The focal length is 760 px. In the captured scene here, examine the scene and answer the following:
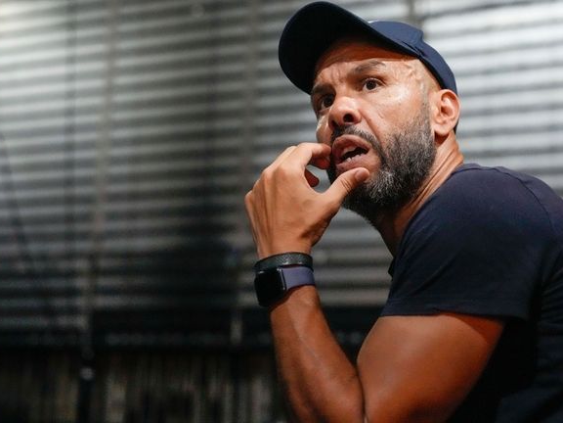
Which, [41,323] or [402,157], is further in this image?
[41,323]

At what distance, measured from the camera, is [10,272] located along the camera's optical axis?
3.64 meters

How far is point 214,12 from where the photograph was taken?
11.7 ft

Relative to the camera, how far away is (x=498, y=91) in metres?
3.00

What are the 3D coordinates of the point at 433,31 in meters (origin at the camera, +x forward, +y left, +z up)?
(3.16, -0.63, 0.75)

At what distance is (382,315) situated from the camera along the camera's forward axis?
127cm

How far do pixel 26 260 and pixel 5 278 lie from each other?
0.48ft

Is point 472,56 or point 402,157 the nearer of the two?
point 402,157

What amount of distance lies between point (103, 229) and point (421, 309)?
100 inches

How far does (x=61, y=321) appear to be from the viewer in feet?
11.4

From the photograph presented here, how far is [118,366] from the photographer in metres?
3.41

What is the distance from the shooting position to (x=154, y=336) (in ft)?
11.0

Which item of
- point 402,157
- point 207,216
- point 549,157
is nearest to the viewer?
point 402,157

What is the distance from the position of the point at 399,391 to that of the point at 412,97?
26.4 inches

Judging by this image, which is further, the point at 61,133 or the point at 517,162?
the point at 61,133

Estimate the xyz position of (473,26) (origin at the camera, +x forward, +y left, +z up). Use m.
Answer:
(3.10, -0.79, 0.75)

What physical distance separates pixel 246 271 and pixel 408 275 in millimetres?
2032

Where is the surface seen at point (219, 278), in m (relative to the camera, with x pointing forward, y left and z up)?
(3.30, 0.27, -0.29)

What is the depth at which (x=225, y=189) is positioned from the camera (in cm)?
339

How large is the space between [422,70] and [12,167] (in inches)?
105

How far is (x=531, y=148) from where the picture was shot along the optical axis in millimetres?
2912

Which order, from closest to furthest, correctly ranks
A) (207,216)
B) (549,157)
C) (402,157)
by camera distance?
(402,157) < (549,157) < (207,216)

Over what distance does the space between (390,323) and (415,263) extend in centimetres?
11
